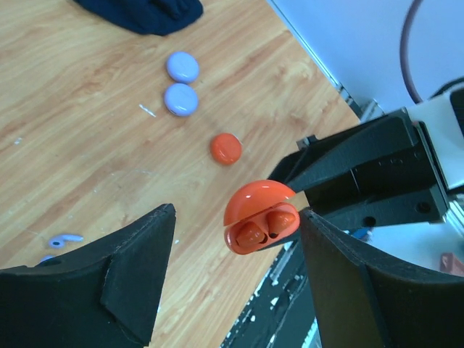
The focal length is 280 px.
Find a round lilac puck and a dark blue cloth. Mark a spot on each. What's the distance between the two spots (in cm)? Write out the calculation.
Round lilac puck: pixel (181, 99), depth ≈ 40.9 cm
Dark blue cloth: pixel (158, 17), depth ≈ 41.8 cm
Gap in the image plane ≈ 13.1 cm
Depth gap = 41.8 - 40.9 = 0.9 cm
Distance = √(gap in the image plane² + depth gap²) = √(13.1² + 0.9²) = 13.1 cm
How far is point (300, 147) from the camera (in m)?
0.24
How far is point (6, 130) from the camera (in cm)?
31.3
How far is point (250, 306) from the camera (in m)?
0.41
